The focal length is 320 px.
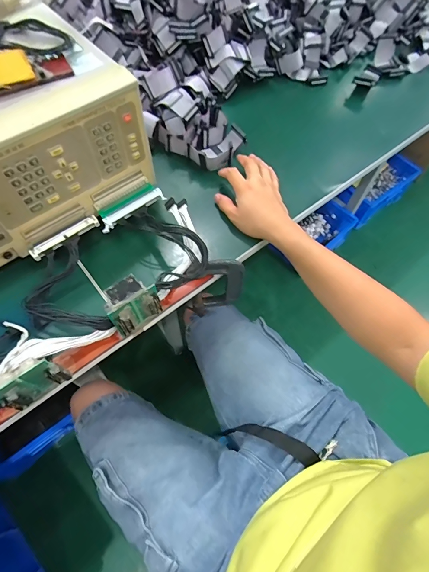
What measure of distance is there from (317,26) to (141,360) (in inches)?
43.76

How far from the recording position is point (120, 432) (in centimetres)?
53.7

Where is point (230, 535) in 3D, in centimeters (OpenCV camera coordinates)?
(2.0, 32.4, 41.6)

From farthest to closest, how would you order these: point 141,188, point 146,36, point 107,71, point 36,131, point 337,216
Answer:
1. point 337,216
2. point 146,36
3. point 141,188
4. point 107,71
5. point 36,131

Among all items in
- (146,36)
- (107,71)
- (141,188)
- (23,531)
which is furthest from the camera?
(23,531)

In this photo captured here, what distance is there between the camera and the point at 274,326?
1321mm

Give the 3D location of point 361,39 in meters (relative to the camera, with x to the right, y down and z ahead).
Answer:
(0.354, -0.594, 0.774)

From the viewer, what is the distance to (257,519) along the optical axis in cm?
37.3

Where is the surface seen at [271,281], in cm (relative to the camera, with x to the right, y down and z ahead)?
(23.0, -2.0, 129.6)

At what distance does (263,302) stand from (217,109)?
2.730 feet

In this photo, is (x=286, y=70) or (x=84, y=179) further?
(x=286, y=70)

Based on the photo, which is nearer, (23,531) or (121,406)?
(121,406)

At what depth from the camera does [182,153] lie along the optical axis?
0.590 metres

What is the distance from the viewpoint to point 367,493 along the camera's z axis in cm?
30.0

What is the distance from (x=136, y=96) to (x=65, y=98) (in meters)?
0.086

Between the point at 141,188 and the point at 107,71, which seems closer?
the point at 107,71

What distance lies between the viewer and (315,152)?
34.08 inches

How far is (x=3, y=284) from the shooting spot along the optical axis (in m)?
0.453

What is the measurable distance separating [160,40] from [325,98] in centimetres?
38.0

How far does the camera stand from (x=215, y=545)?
1.335 ft

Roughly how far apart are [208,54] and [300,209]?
49.7 cm

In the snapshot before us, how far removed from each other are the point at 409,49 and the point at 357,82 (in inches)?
7.89

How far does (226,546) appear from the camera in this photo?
408 mm
